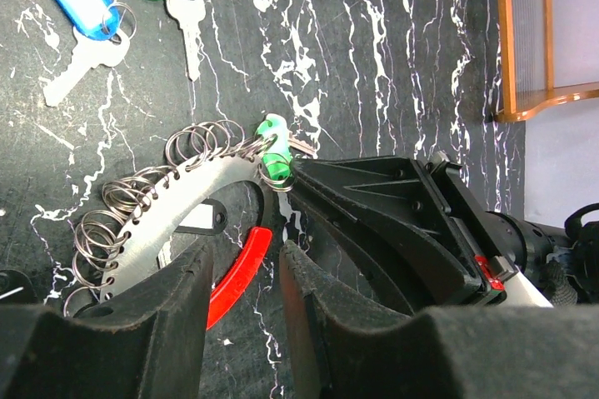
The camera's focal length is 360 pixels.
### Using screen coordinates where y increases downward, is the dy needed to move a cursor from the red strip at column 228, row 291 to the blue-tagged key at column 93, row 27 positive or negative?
negative

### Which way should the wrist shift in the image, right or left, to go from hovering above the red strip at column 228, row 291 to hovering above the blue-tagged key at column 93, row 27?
left

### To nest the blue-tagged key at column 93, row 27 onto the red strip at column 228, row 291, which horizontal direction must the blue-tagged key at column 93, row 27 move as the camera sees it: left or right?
right

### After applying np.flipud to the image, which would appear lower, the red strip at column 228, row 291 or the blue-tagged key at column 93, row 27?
the blue-tagged key

